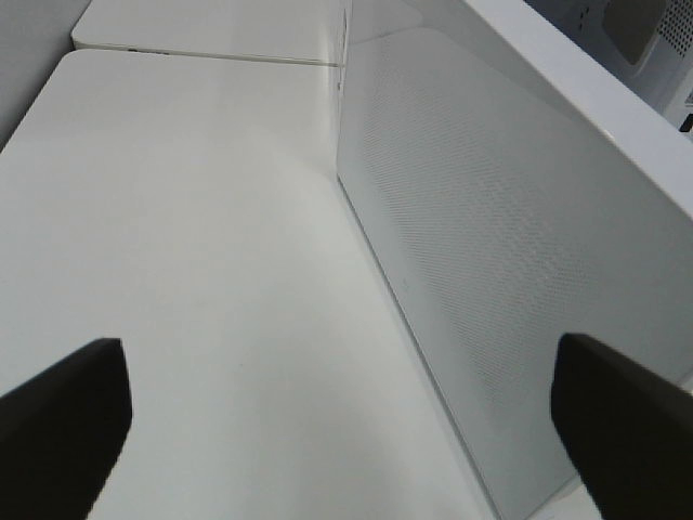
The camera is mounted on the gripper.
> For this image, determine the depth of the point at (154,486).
roughly 32.2 centimetres
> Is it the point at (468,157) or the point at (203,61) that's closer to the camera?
the point at (468,157)
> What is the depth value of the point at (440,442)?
roughly 35.0 centimetres
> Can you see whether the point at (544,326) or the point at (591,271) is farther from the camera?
the point at (544,326)
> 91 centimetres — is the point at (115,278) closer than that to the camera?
yes
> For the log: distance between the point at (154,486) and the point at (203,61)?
roughly 48.9 centimetres
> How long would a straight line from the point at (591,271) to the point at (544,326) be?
roughly 4.6 centimetres
